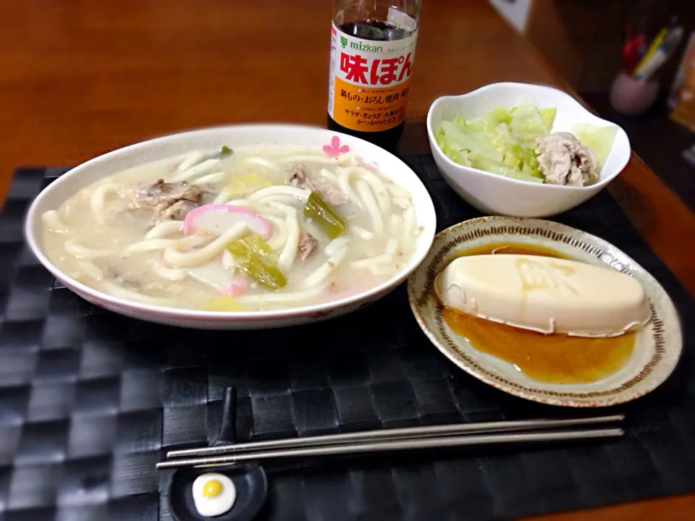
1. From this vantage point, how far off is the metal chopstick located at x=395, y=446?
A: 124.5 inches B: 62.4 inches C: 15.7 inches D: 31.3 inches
C
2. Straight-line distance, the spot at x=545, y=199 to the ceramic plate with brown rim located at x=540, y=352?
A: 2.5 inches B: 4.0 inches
B
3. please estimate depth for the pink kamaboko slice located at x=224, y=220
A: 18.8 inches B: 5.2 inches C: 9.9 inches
A
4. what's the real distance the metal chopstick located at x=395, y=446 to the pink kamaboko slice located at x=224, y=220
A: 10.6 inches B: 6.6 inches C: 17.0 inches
B
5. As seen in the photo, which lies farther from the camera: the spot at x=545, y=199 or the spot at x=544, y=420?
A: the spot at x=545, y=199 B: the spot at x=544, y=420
A
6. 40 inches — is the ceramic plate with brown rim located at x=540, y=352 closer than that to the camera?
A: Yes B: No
A
